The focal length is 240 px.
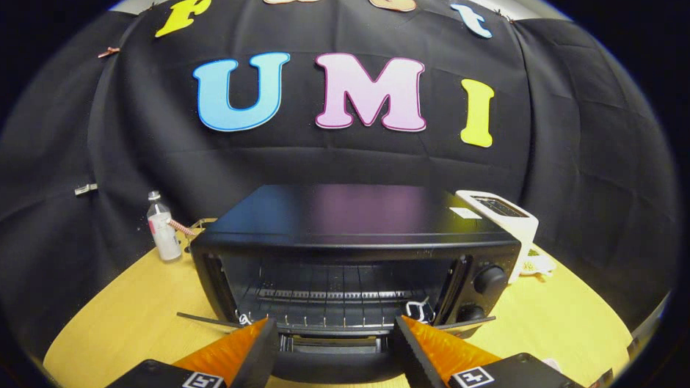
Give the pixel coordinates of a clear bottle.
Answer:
(163, 229)

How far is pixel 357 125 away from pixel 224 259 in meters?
0.634

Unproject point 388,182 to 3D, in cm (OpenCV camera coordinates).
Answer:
(14.1, -4.3, 76.9)

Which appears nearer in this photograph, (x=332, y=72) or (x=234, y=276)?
(x=234, y=276)

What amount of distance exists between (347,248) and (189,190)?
72.5cm

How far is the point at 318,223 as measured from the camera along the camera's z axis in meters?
0.226

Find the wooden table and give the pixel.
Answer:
(111,319)

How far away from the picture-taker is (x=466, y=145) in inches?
30.62

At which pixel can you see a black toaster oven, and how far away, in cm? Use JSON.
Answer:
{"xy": [353, 220], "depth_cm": 23.5}

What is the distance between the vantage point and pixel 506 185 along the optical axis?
838 mm

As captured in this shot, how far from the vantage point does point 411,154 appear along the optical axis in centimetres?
76.0

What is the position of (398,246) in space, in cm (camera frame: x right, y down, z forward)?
(4.3, 4.7, 18.4)

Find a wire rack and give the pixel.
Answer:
[331,297]

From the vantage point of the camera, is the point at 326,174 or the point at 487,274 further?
the point at 326,174

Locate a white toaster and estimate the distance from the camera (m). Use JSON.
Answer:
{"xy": [503, 218], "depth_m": 0.345}

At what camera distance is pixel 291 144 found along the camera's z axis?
0.714 metres

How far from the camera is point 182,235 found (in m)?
0.537

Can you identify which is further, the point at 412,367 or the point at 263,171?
the point at 263,171

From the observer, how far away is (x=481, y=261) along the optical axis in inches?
7.65

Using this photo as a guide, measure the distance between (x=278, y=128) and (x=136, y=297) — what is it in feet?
2.089

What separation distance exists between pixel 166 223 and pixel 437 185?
805 mm

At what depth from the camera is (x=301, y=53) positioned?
2.145ft
